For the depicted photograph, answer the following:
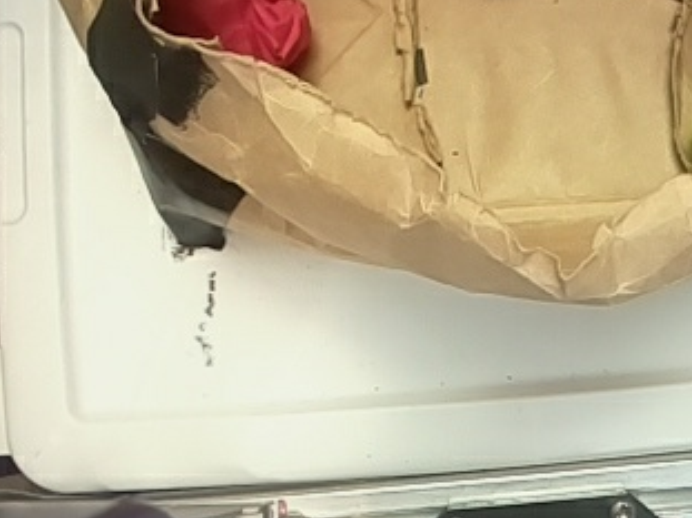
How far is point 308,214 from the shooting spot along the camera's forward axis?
0.18m

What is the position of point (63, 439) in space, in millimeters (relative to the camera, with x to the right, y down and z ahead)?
(-112, 71, 301)

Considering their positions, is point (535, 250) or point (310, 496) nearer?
point (535, 250)

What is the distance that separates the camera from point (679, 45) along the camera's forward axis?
0.884 feet

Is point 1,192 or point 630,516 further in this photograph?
point 1,192

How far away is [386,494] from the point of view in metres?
0.28

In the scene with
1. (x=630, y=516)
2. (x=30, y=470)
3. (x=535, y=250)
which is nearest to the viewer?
(x=535, y=250)

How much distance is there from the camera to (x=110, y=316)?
0.995ft

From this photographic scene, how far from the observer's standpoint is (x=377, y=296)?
28.6 centimetres

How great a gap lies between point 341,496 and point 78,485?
0.11 meters

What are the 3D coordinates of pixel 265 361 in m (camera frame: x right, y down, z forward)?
(-0.031, 0.040, 0.291)

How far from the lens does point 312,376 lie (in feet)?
0.94

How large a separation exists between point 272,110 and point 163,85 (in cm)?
3.0

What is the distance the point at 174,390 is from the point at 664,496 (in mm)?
194

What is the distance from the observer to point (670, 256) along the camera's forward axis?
152mm

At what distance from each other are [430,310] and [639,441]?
3.72 inches

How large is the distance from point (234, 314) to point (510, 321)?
10.8 centimetres

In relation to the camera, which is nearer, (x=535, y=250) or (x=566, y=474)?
(x=535, y=250)

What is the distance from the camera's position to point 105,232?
30.7 cm

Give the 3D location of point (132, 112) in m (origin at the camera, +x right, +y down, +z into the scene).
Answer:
(-0.052, -0.036, 0.188)

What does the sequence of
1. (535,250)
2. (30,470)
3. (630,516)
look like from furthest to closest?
1. (30,470)
2. (630,516)
3. (535,250)

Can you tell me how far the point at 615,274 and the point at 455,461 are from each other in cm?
14.6

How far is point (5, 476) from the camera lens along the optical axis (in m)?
0.31
